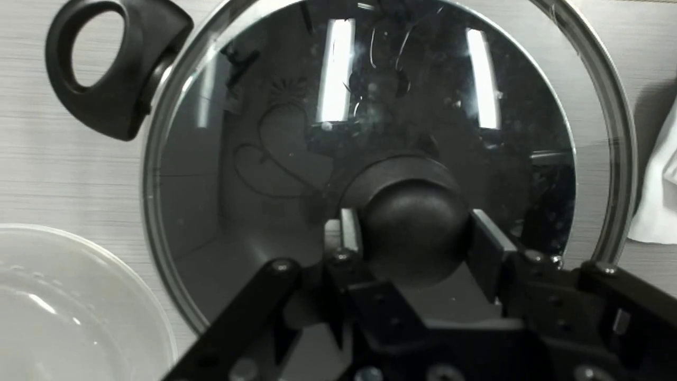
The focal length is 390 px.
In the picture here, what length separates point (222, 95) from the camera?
7.35 inches

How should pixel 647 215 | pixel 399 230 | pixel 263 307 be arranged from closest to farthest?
pixel 263 307 → pixel 399 230 → pixel 647 215

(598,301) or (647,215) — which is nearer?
(598,301)

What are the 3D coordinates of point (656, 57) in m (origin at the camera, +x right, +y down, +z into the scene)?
(0.252, -0.106, 0.309)

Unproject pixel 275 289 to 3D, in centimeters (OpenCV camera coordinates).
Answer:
(-1.8, 2.7, 10.7)

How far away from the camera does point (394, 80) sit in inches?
7.42

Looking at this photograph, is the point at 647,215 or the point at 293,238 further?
the point at 647,215

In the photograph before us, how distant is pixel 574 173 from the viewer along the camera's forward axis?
0.205m

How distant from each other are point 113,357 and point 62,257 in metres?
0.097

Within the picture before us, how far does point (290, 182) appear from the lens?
0.642 ft

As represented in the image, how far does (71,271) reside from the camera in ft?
1.070

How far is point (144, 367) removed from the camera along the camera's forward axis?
35.1 centimetres

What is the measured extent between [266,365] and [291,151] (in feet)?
0.382

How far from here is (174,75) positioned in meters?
0.183

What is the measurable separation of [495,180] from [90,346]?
34.9cm

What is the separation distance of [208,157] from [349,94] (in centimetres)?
7.6

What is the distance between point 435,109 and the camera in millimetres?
192

